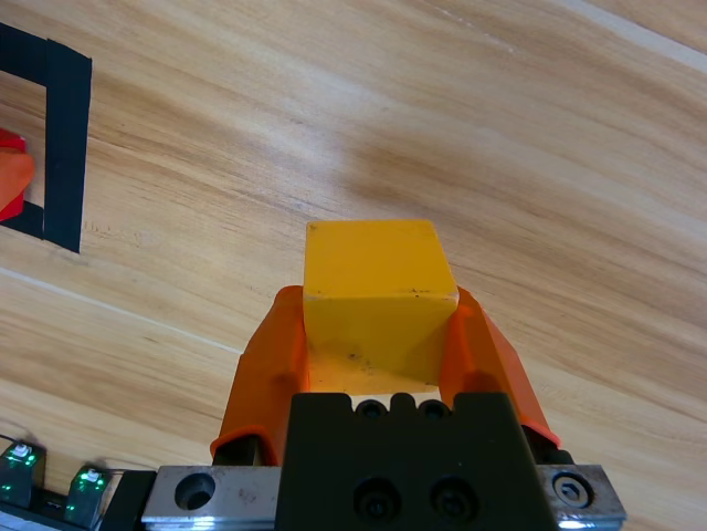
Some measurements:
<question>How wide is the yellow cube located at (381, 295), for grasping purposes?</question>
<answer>About 1.6 inches, judging by the image.</answer>
